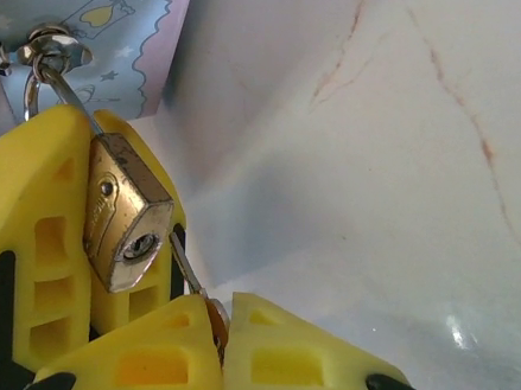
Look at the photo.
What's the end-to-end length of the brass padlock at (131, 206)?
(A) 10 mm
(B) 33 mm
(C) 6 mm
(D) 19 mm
B
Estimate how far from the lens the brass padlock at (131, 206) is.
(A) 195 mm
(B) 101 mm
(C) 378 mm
B
